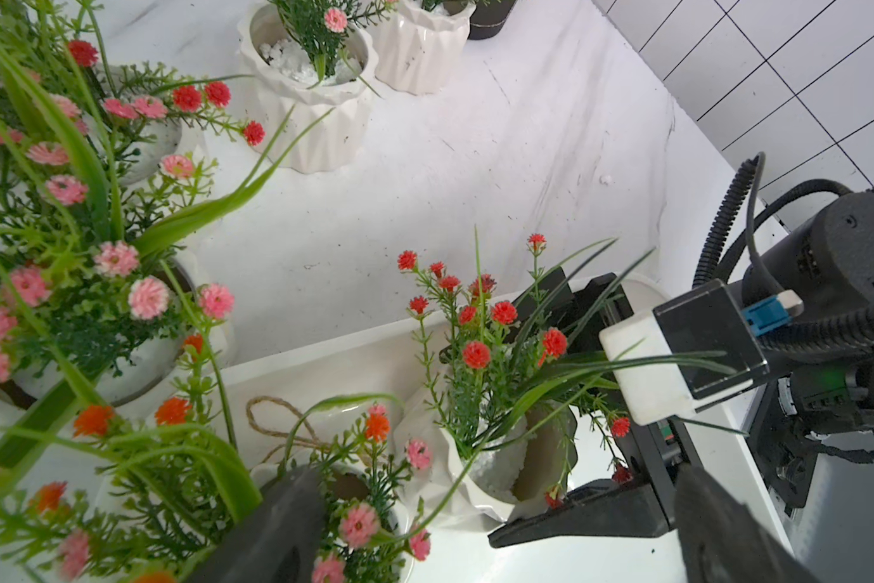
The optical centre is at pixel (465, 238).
### What is the vector from the point where the gripper's fingertips close together to the potted gypsophila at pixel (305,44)? Camera axes: x right, y up, z forward. Unit: centimeters.
(-11.3, 16.7, 17.0)

